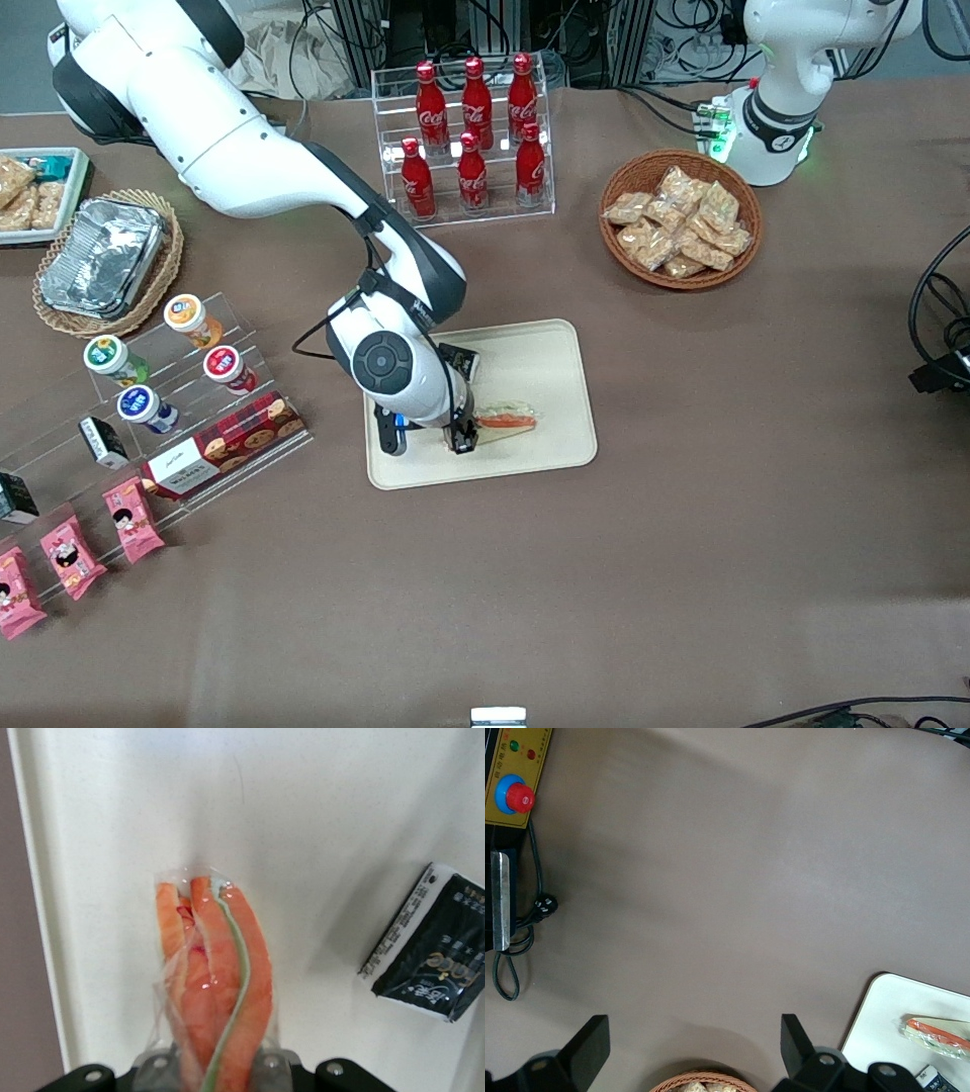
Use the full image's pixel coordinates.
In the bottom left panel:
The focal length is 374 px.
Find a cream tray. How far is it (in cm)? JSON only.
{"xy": [320, 814], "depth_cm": 18.0}
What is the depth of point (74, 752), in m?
0.162
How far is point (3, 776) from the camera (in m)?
0.164
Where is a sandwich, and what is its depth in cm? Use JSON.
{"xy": [213, 989], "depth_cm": 12.9}
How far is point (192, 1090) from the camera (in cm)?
11.0
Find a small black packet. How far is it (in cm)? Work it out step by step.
Pixel: (443, 958)
Edge pixels: (409, 1006), (484, 888)
Apparent span = √((484 − 409)² + (1006 − 888)²) = 140 px
Actual span ≈ 6.9 cm
Depth = focal length × actual span / apparent span = 374 × 6.9 / 140 = 18.4 cm
